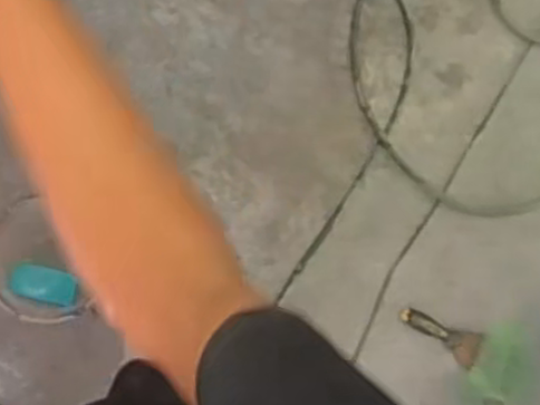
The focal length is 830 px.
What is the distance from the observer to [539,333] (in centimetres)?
169.6

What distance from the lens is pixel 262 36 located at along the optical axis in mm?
1585

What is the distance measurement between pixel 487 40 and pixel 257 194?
553mm

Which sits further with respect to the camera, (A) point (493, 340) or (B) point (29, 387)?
(A) point (493, 340)

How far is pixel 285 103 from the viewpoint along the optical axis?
1592mm

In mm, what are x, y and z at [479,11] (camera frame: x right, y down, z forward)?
(398, -368, 1649)

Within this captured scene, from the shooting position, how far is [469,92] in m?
1.682

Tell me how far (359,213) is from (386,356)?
0.918 ft

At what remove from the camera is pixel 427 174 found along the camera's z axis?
1.647m

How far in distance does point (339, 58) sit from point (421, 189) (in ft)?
0.990

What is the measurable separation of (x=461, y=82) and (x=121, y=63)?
66.4 cm

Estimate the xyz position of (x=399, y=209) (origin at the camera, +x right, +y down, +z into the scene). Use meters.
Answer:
(0.249, 0.013, 1.646)

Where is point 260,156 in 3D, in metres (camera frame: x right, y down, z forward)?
(-0.022, -0.088, 1.603)

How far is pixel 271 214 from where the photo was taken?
1.571 meters

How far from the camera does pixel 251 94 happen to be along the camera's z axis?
5.233 feet

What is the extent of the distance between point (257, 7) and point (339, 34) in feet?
0.540

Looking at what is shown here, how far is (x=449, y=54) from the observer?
162.8cm

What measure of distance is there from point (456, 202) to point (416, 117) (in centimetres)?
19.2

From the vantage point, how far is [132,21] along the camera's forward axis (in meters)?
1.546
